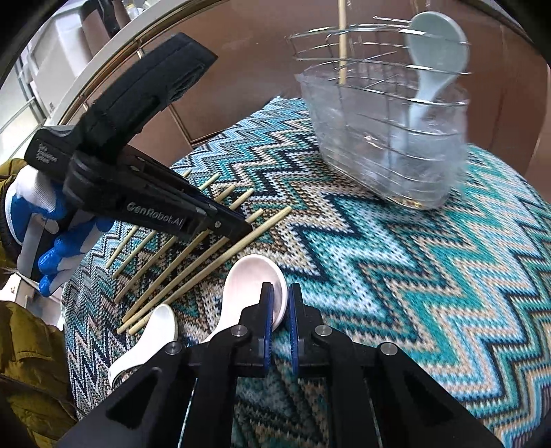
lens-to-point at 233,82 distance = 34.8 centimeters
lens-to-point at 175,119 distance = 41.3 centimeters
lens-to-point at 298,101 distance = 33.8 centimeters
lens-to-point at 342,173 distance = 18.8 centimeters
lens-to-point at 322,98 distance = 13.5 centimeters
